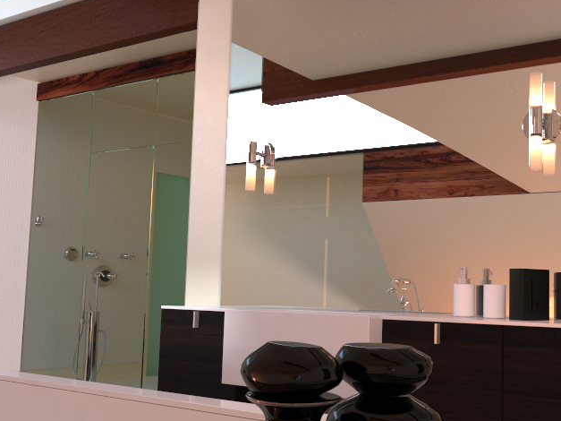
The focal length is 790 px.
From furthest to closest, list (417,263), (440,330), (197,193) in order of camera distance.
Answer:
(197,193)
(417,263)
(440,330)

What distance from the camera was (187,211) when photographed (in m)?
5.18

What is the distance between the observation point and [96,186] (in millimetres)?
5787

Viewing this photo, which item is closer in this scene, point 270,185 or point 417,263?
point 417,263

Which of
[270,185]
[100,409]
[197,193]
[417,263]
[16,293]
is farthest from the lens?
[16,293]

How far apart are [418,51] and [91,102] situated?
11.5ft

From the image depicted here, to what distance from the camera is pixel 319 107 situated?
10.8 ft

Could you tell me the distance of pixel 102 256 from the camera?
565 centimetres

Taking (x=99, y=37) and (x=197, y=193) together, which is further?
(x=99, y=37)

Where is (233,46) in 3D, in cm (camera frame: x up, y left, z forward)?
(75, 21, 365)

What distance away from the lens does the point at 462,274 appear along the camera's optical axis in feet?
8.84

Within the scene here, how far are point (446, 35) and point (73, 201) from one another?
145 inches

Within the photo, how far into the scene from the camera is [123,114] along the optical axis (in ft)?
18.7

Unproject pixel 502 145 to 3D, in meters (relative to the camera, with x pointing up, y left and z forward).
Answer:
(0.23, -0.78, 2.77)

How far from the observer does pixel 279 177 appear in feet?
11.1

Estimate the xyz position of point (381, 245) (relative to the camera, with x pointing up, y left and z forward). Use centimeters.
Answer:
(-14, -39, 303)

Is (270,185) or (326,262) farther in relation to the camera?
(270,185)

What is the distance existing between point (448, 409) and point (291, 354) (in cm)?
164

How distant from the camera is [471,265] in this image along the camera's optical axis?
2.79 metres

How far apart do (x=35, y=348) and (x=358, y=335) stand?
4.12m

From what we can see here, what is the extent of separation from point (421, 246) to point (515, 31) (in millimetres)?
837

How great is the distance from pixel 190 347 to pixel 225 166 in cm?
89

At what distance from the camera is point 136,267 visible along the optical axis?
542 centimetres
